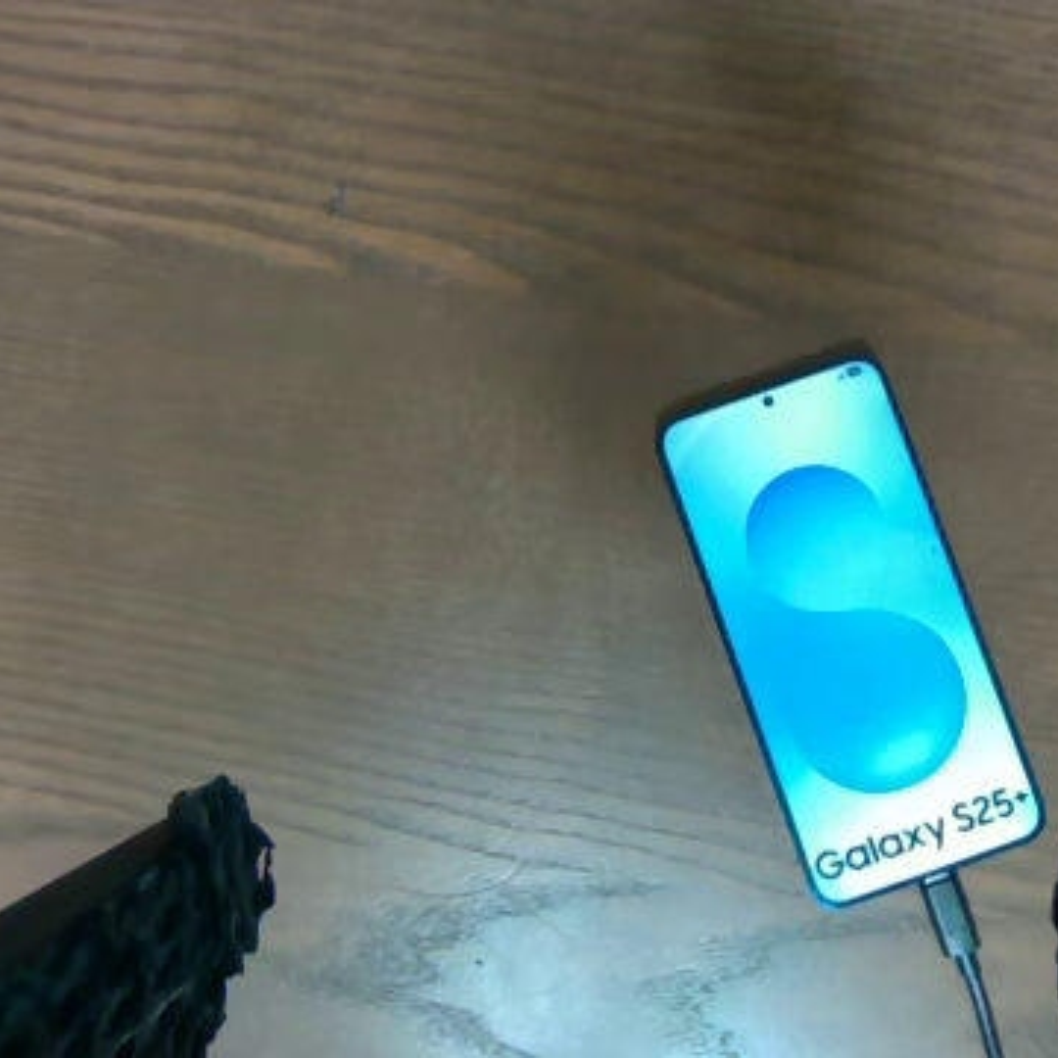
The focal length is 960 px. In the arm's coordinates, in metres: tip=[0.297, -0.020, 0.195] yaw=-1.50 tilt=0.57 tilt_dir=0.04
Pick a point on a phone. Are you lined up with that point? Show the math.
Phone: pixel (897, 762)
Where the gripper would land: (643, 711)
Error right in the picture ~ 0.076 m
Error up in the picture ~ -0.014 m
Picture right, in the arm's axes = (cos(yaw), sin(yaw)) = (cos(-1.50), sin(-1.50)) = (0.071, -0.997)
Picture up, in the arm's axes = (-sin(yaw), cos(yaw)) = (0.997, 0.071)
Move = error right * picture right + error up * picture up = 0.076 * (0.071, -0.997) + (-0.014) * (0.997, 0.071) = (-0.009, -0.077) m
New position = tip + move = (0.297, -0.020) + (-0.009, -0.077) = (0.288, -0.097) m
Length of the move = sqrt((-0.009)**2 + (-0.077)**2) = 0.078 m
Lined up (within 0.02 m)? 0.078 >= 0.02, so no
